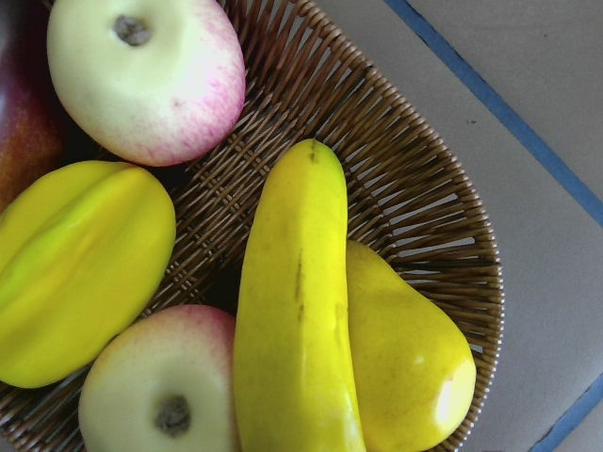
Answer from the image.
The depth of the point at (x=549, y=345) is 24.3 cm.
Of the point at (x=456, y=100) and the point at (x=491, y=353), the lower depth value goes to the point at (x=491, y=353).
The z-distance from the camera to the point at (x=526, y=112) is 24.6 cm.
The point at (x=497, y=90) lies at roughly 24.6 cm from the camera.
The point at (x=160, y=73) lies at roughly 16.1 cm from the camera.
